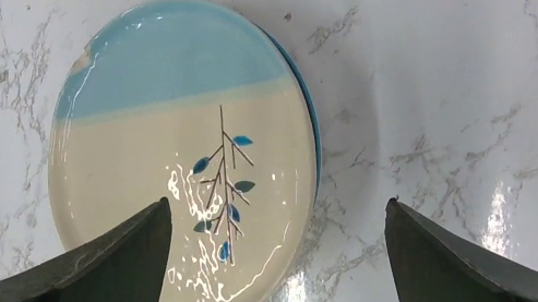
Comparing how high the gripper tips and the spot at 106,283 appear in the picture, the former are higher.
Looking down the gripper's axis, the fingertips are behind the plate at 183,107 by 0.11 m.
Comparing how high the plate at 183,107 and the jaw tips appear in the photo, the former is higher.
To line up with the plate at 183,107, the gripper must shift left.
